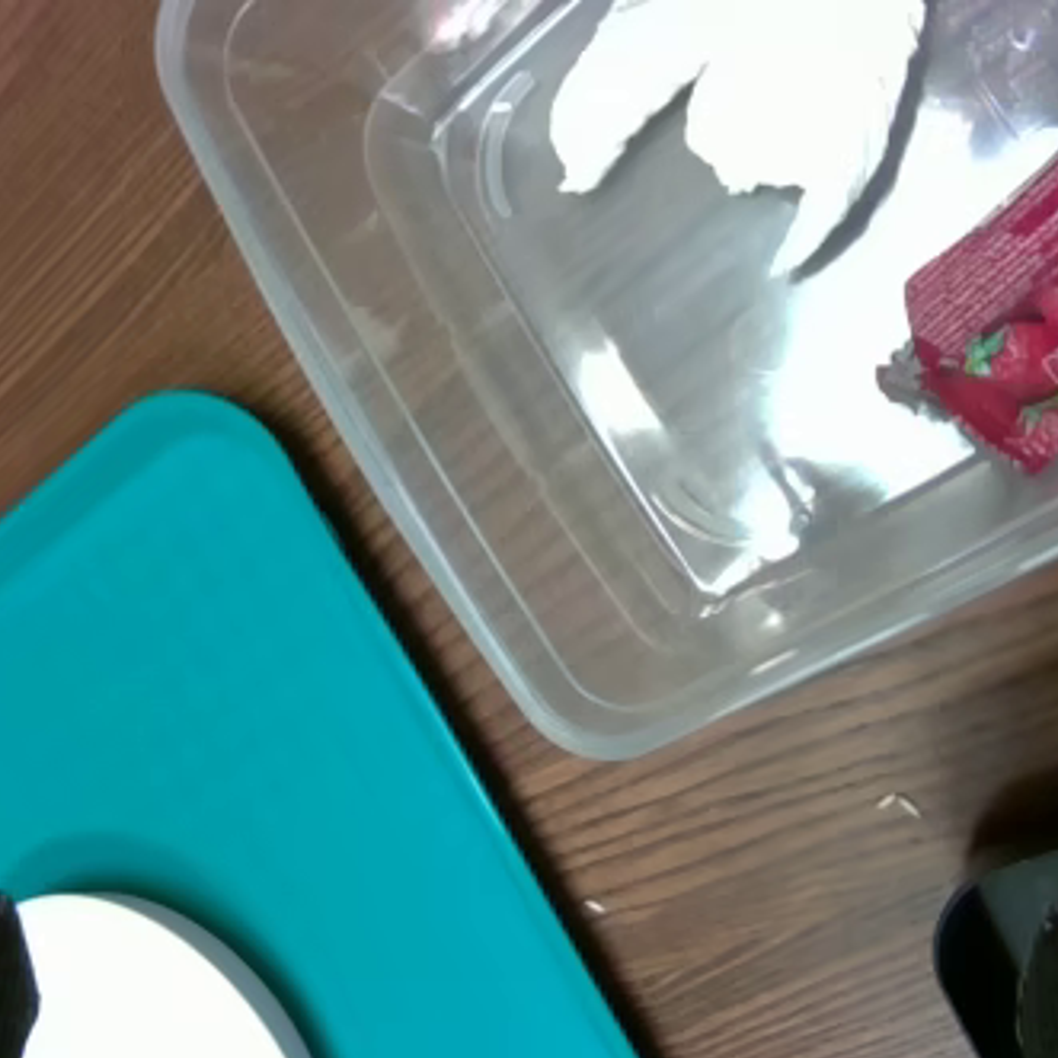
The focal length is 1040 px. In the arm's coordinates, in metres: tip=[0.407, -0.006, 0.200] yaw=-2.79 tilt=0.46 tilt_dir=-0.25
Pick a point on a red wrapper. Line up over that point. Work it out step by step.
Red wrapper: at (1046, 302)
Going straight down, the gripper lands at: (742, 664)
Error right in the picture ≈ 0.050 m
Error up in the picture ≈ 0.069 m
Picture right, in the arm's axes = (cos(yaw), sin(yaw)) = (cos(-2.79), sin(-2.79)) = (-0.939, -0.344)
Picture up, in the arm's axes = (-sin(yaw), cos(yaw)) = (0.344, -0.939)
Move = error right · picture right + error up · picture up = 0.050 · (-0.939, -0.344) + 0.069 · (0.344, -0.939) = (-0.023, -0.082) m
Target = tip + move = (0.407, -0.006) + (-0.023, -0.082) = (0.384, -0.088) m
Distance to move = √((-0.023)² + (-0.082)²) = 0.085 m
Lined up before moving (within 0.02 m)? 0.085 ≥ 0.02, so no
